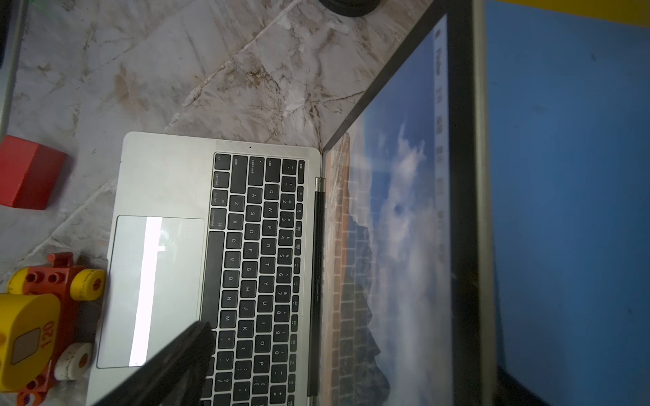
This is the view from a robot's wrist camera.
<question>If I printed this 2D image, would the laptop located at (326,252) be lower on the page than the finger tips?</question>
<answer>no</answer>
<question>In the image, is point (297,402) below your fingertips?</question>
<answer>yes</answer>
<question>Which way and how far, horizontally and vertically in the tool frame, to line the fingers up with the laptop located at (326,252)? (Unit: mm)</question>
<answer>right: 4 millimetres / down: 71 millimetres</answer>
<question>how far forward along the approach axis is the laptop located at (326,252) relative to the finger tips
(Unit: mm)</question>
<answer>roughly 138 millimetres</answer>
